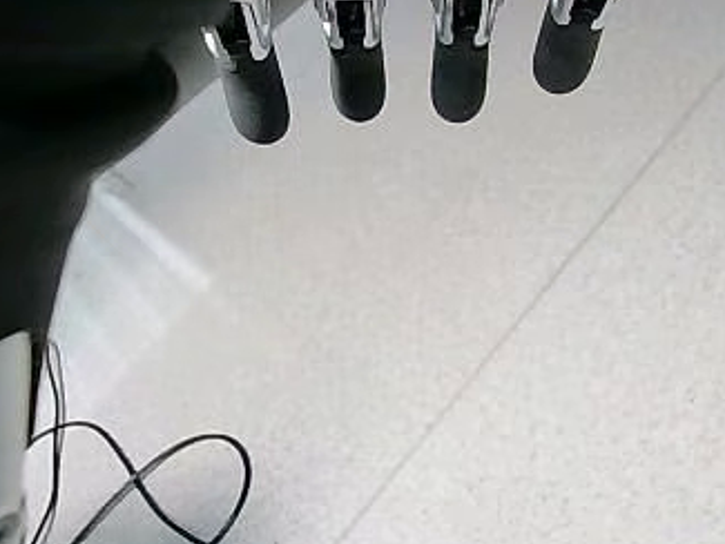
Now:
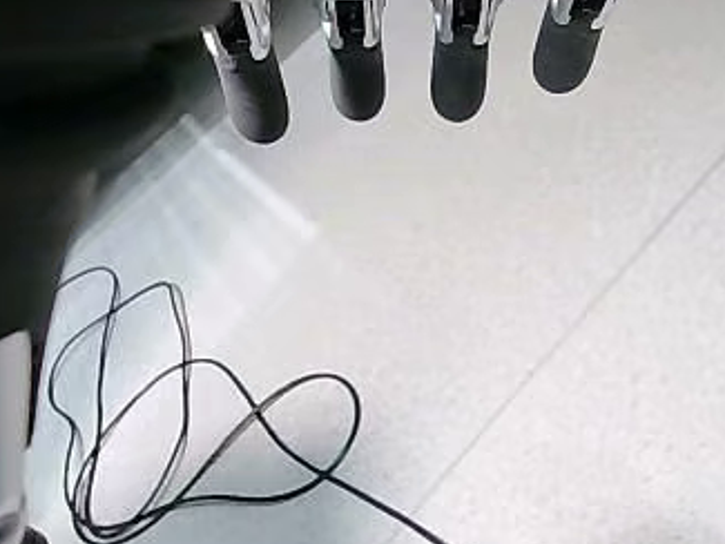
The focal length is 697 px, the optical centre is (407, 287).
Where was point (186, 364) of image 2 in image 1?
[59, 428]
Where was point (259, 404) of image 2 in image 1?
[139, 471]
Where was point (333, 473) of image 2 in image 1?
out of view
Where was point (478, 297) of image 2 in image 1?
[375, 349]
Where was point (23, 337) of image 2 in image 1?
on the gripper
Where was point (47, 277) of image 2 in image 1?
on the gripper
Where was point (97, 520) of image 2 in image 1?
out of view
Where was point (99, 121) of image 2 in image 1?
on the gripper
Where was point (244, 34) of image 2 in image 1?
on the gripper
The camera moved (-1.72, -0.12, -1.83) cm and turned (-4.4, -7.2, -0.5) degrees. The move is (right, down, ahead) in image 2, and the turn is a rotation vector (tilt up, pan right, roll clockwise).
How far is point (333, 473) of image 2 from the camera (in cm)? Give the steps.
Match in image 1: out of view, so can't triangulate
Depth by eye ≈ 65.8 cm
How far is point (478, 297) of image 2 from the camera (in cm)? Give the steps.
Match in image 1: (375, 349)
Lens distortion: small
Without the rotation = (375, 349) rotated by (4.4, 7.2, 0.5) degrees = (462, 295)
Parallax in x = 462 − 478 = -16 px
Pixels from centre = 462 − 407 = 55 px
Depth = (focal length × move right − pixels from centre × move ahead) ÷ parallax = (697 × (-1.72) − 55 × (-1.83)) ÷ (-16) = (-1198.84 − (-100.65)) ÷ (-16) = -1098.19 ÷ (-16) = 68.6 cm
